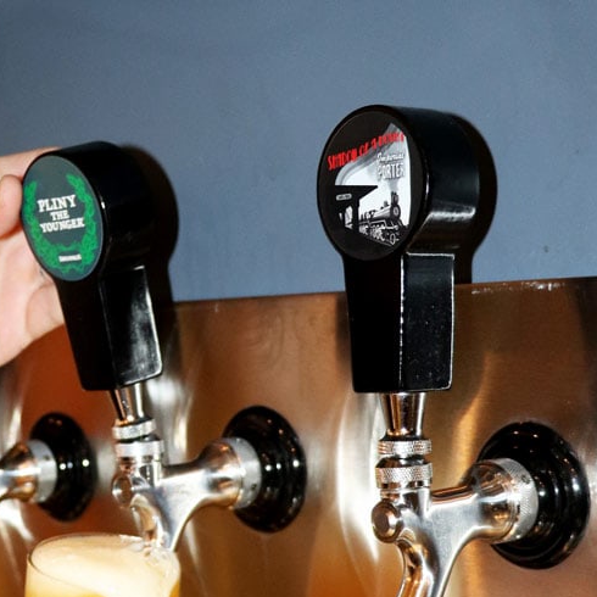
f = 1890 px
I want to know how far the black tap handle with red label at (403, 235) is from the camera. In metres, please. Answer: 0.856 m
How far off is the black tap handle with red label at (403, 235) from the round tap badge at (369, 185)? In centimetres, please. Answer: 3.1 cm
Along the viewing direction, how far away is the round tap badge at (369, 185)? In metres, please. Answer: 0.869 m
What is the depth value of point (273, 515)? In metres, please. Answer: 1.075 m
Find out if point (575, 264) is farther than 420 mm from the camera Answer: yes
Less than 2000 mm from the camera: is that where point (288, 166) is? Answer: yes
